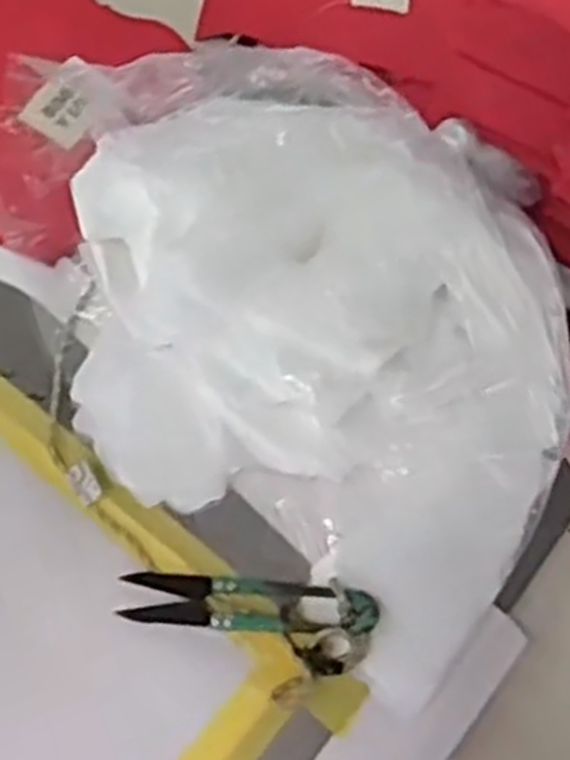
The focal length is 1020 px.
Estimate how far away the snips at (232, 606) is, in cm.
42.1
